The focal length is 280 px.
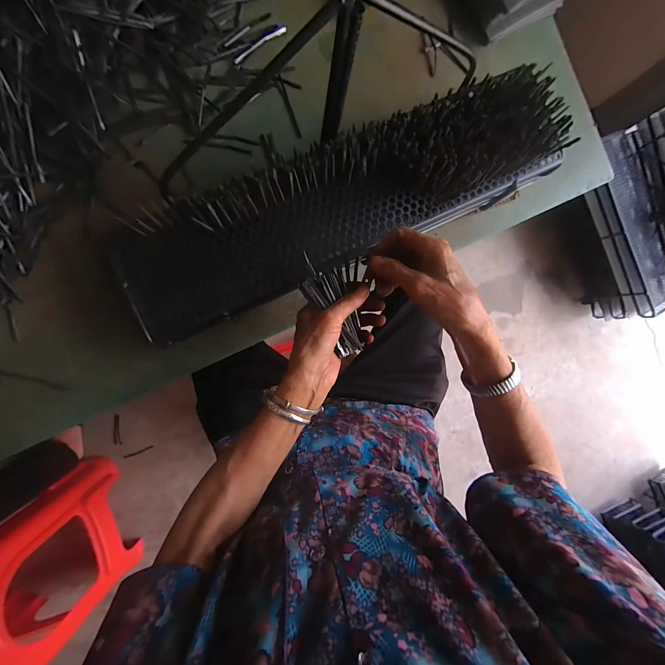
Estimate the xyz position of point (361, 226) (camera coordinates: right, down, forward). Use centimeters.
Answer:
(3.7, -13.6, 36.4)

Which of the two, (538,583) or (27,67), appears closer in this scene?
(538,583)

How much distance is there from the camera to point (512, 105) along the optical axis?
13.78 inches

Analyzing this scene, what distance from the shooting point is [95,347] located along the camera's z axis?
1.260 feet

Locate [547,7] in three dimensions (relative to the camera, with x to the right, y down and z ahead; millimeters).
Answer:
(348, -525, 458)

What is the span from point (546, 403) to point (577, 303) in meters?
0.435

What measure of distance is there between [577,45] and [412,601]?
5.439 feet

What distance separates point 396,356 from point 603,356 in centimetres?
124.4

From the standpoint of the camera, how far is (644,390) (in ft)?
4.492

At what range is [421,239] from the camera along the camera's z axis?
0.961 feet

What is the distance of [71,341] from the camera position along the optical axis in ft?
1.236

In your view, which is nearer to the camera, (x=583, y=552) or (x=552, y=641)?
(x=552, y=641)

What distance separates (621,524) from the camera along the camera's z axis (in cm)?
110.9

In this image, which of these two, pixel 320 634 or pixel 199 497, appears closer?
pixel 320 634

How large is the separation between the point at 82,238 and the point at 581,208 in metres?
1.398

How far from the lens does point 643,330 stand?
4.162 feet

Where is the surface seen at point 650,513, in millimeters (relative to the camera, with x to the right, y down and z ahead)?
(1269, 723, 1132)

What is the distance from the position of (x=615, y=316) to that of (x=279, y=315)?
1333 mm

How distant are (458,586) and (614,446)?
63.11 inches

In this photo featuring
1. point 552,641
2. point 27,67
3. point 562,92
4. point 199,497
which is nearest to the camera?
point 552,641

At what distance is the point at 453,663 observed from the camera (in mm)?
154

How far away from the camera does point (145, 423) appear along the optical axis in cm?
94.7

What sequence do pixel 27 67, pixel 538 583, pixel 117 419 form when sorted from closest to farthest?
pixel 538 583 < pixel 27 67 < pixel 117 419
